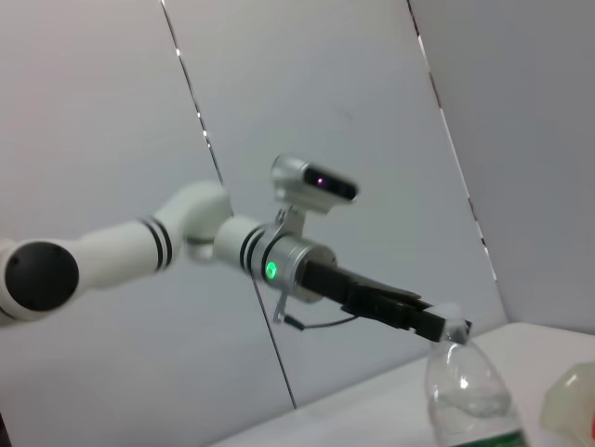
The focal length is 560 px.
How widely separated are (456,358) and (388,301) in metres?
0.075

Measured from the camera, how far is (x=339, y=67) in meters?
0.935

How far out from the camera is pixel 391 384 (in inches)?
34.14

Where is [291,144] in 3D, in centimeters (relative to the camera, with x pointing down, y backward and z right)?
(-13.0, -91.3, -2.0)

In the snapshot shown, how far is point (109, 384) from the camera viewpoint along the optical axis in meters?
0.839

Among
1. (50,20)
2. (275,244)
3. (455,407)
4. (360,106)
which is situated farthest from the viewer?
(360,106)

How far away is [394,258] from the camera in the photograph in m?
0.949

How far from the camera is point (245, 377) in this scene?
887 millimetres

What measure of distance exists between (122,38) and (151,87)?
0.081 m

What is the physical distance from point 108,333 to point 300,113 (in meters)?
0.453

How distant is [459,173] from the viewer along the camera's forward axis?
0.976m

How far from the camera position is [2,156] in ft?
2.648

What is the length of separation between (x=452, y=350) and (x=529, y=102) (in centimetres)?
45.0

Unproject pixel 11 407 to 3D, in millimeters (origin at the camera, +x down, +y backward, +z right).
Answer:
(259, -806, -415)

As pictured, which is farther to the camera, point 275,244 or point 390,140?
point 390,140

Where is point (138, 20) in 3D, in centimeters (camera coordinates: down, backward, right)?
(-30.9, -85.8, -24.9)

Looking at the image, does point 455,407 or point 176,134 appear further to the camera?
point 176,134

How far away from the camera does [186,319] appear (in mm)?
868

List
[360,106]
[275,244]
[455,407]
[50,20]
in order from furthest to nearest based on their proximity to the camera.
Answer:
1. [360,106]
2. [50,20]
3. [275,244]
4. [455,407]

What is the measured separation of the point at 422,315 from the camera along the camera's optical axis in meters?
0.498

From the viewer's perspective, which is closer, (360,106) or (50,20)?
(50,20)

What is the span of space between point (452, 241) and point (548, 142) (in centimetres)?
25.5

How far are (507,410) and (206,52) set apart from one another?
67.4cm
